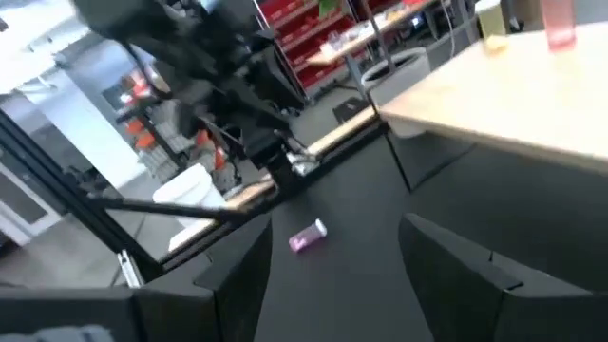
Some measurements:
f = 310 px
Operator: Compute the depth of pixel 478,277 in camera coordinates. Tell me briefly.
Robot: The distance between the lens and pixel 478,277 is 2.5 in.
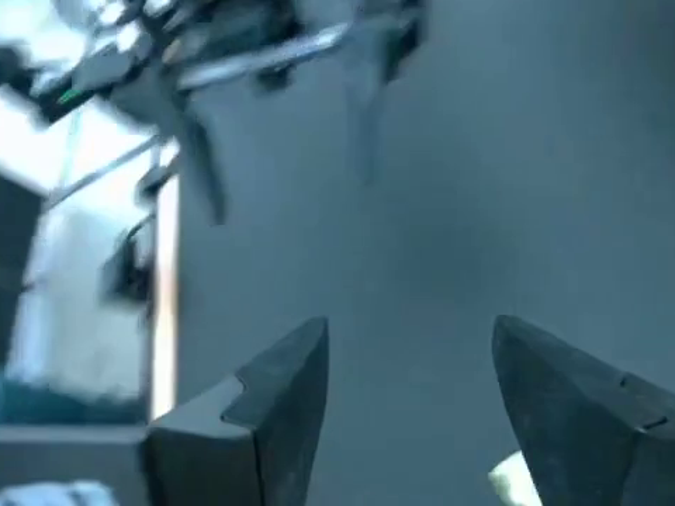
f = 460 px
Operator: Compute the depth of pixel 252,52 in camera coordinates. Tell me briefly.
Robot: The distance between the lens and pixel 252,52 is 9.8 in.
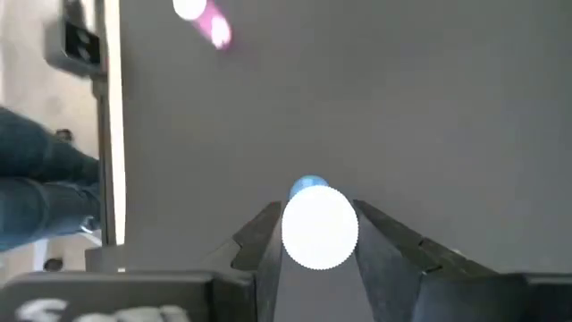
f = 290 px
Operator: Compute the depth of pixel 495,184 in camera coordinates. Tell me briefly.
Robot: The distance between the lens and pixel 495,184 is 8.5 in.
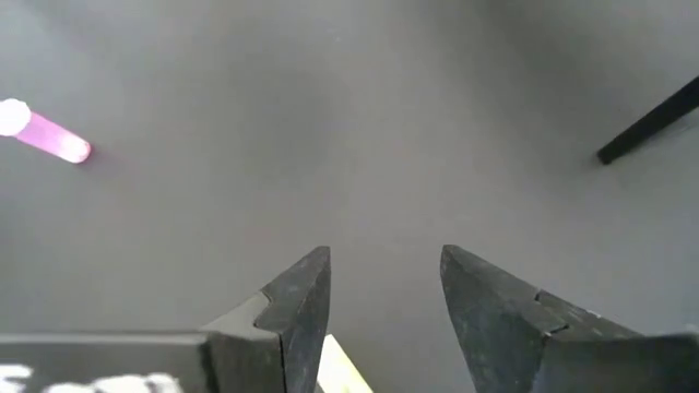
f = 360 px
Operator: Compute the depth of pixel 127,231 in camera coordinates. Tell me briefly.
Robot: The distance between the lens and pixel 127,231 is 11.2 in.
